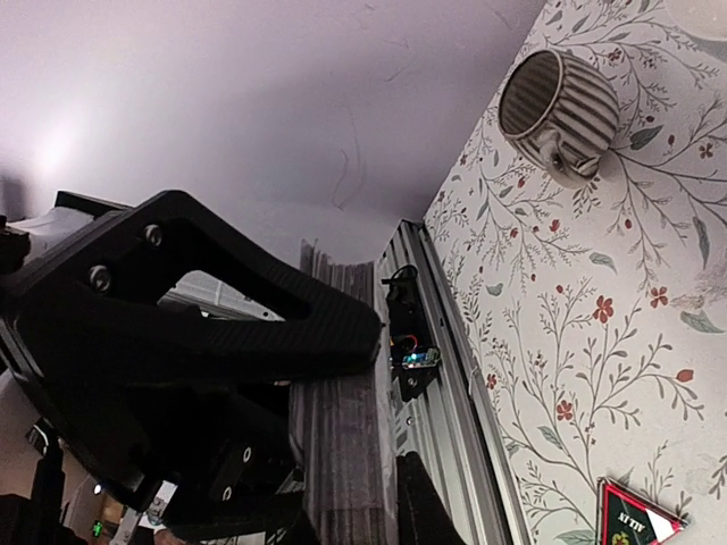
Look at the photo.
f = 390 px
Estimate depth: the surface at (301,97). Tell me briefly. The surface at (301,97) is at a depth of 53.0 cm.
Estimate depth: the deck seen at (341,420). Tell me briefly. The deck seen at (341,420) is at a depth of 7.7 cm.
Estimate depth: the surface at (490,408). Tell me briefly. The surface at (490,408) is at a depth of 31.9 cm.
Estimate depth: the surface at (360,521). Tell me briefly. The surface at (360,521) is at a depth of 6.1 cm.
